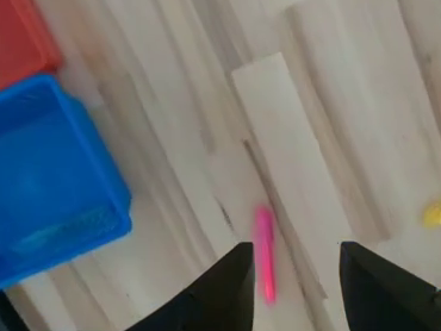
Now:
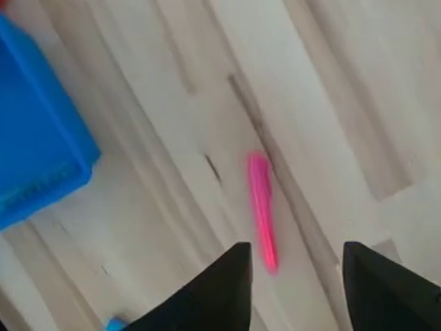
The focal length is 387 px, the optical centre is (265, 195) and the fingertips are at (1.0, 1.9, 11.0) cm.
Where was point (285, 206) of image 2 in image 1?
[284, 250]
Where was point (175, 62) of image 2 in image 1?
[201, 127]
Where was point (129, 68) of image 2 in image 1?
[161, 131]
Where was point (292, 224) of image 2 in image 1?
[289, 265]
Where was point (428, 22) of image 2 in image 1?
[412, 107]
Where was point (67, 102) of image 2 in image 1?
[109, 160]
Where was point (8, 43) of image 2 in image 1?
[67, 114]
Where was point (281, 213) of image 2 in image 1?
[281, 256]
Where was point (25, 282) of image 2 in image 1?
[63, 315]
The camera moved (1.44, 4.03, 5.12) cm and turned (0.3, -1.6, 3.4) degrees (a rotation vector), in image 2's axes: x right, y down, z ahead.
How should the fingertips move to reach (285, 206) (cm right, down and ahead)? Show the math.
Same point in image 1: (284, 250)
Lens distortion: small
With the camera's turn undone = (284, 250) rotated by (-0.3, 1.6, -3.4) degrees = (298, 251)
Parallax in y = 251 − 206 = 45 px
Pixels from centre = 251 − 195 = 56 px
Depth = (focal length × move down − pixels from centre × move ahead) / parallax = (387 × 4.03 − 56 × 5.12) / 45 = (1559.61 − 286.72) / 45 = 1272.89 / 45 = 28.3 cm
Right of the camera = (x − centre x) × depth / focal length = (285 − 265) × 28.3 / 387 = 1.5 cm
Down from the camera = (y − centre y) × depth / focal length = (206 − 195) × 28.3 / 387 = 0.8 cm
From the fingertips = (right, down, depth) − fingertips = (1.5, 0.8, 28.3) − (1.0, 1.9, 11.0) = (0.5, -1.1, 17.3) cm
Would the fingertips close on that exact spot? no
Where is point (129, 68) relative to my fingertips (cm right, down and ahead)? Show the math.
Same point in image 1: (161, 131)
Lens distortion: small
With the camera's turn undone = (161, 131) rotated by (-0.3, 1.6, -3.4) degrees = (169, 139)
Parallax in y = 139 − 68 = 71 px
Pixels from centre = 139 − 195 = -56 px
Depth = (focal length × move down − pixels from centre × move ahead) / parallax = (387 × 4.03 − (-56) × 5.12) / 71 = (1559.61 − (-286.72)) / 71 = 1846.33 / 71 = 26.0 cm
Right of the camera = (x − centre x) × depth / focal length = (129 − 265) × 26.0 / 387 = -9.1 cm
Down from the camera = (y − centre y) × depth / focal length = (68 − 195) × 26.0 / 387 = -8.5 cm
From the fingertips = (right, down, depth) − fingertips = (-9.1, -8.5, 26.0) − (1.0, 1.9, 11.0) = (-10.1, -10.4, 15.0) cm
Would the fingertips close on that exact spot? no
